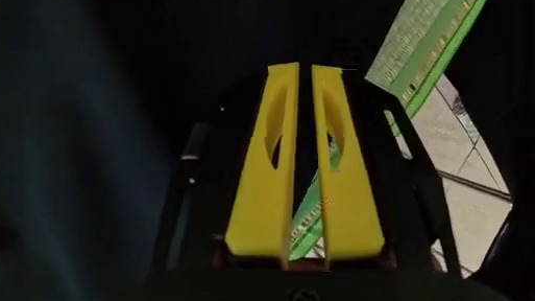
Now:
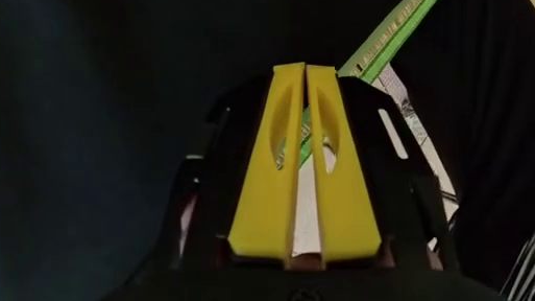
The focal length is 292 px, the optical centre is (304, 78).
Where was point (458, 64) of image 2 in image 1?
[507, 64]
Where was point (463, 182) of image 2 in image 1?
[517, 180]
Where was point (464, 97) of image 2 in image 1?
[515, 97]
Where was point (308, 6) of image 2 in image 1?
[361, 30]
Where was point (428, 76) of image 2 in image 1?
[478, 78]
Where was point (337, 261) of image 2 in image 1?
on the gripper
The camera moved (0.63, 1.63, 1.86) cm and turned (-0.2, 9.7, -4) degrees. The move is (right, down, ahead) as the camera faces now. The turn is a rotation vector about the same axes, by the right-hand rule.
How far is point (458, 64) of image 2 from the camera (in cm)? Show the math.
In image 1: (507, 64)
Lens distortion: too large to triangulate
Depth ≈ 35.2 cm
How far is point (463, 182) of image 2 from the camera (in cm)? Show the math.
In image 1: (517, 180)
Lens distortion: too large to triangulate
Depth ≈ 35.3 cm
